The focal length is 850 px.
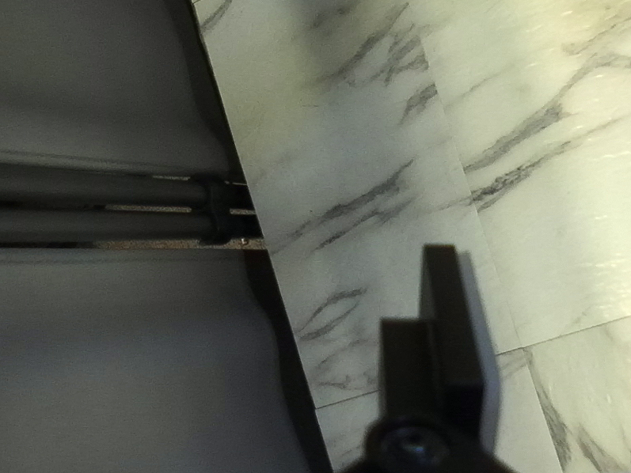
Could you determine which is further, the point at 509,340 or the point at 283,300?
the point at 283,300

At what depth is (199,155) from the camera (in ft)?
2.024

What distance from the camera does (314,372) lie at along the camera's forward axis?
0.591 m

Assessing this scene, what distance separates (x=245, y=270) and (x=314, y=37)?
0.564ft

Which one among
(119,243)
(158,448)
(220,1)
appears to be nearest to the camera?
(158,448)

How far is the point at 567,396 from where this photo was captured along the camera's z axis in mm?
507

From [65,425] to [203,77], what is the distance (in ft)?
0.969

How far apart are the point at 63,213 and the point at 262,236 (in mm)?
172

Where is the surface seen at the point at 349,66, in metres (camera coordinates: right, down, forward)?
(0.023, -0.113, 0.579)

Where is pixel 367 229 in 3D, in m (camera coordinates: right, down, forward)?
(0.035, -0.004, 0.572)

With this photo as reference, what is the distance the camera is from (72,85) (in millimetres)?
537

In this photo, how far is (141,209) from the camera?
0.561 meters

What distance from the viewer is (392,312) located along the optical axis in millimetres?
562

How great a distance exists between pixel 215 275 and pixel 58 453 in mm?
193

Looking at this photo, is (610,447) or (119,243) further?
(119,243)

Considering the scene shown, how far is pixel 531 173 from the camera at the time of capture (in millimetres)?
519

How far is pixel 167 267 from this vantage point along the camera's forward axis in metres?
0.559

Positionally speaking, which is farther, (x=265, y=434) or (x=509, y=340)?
(x=265, y=434)

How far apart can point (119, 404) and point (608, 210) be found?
302 mm

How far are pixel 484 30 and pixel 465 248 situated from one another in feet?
0.445

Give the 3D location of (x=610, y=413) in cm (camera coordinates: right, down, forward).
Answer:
(17.4, 10.5, 49.4)

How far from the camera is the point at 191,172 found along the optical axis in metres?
0.604

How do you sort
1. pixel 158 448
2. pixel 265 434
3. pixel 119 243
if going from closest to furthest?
1. pixel 158 448
2. pixel 119 243
3. pixel 265 434
